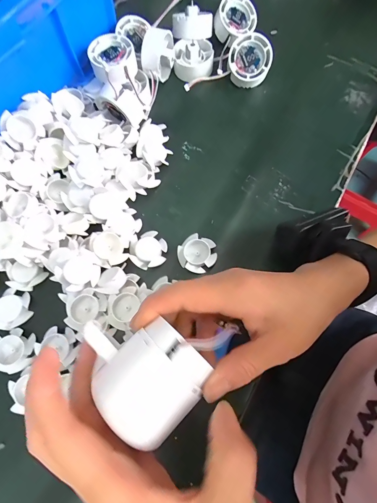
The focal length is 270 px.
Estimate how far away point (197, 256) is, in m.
0.28
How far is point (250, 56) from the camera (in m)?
0.34
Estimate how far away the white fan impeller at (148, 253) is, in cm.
29.7
